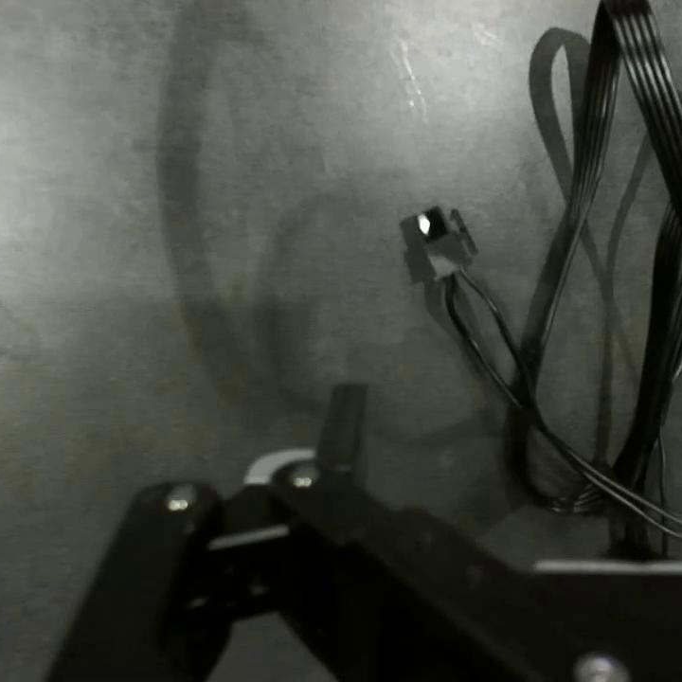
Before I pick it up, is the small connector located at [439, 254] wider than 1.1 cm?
Yep
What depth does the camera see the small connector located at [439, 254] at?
9 in
